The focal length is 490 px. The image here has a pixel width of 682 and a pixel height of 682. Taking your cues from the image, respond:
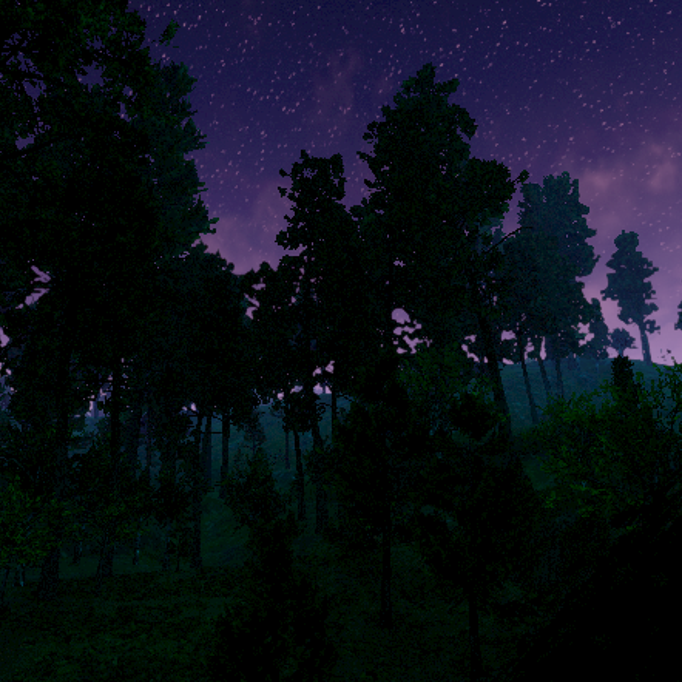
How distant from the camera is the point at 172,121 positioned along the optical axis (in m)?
33.6

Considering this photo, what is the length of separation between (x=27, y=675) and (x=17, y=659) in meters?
0.85

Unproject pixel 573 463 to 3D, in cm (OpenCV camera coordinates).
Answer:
(888, 461, 1926)

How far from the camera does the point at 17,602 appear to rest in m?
23.4

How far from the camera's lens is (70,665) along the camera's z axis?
1868 cm

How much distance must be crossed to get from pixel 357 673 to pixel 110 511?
615 inches

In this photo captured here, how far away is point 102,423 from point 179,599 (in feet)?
201

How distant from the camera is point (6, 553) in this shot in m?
19.0

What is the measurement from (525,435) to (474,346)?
125ft

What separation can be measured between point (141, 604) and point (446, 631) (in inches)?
560

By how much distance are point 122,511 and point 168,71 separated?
73.8 meters

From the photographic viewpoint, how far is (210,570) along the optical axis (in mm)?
34054

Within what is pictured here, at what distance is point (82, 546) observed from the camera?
4320 centimetres

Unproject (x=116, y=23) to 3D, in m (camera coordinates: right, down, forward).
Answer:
(-13.89, -19.73, 29.35)

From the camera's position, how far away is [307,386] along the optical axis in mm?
45128

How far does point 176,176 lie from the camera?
7317cm

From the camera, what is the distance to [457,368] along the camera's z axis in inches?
1954

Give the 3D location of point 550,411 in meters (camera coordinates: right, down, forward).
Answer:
(17.18, 5.61, 41.11)
